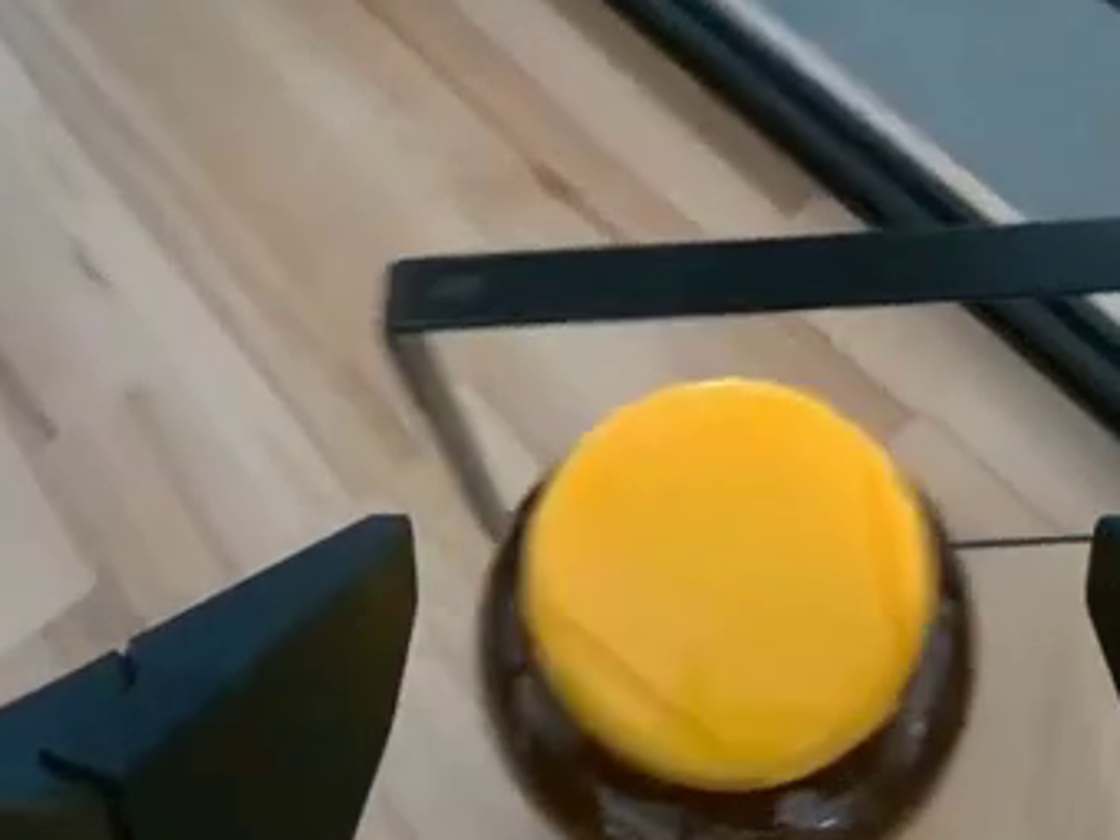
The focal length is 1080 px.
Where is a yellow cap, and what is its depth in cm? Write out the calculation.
Pixel: (726, 584)
Endpoints: (584, 439), (875, 730)
Apparent span = √((875 − 584)² + (730 − 439)²) = 412 px
Real span ≈ 4.4 cm
Depth = focal length × real span / apparent span = 1080 × 4.4 / 412 = 11.5 cm
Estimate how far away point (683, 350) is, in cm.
33.5
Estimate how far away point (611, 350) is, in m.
0.336
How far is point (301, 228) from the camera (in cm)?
36.1
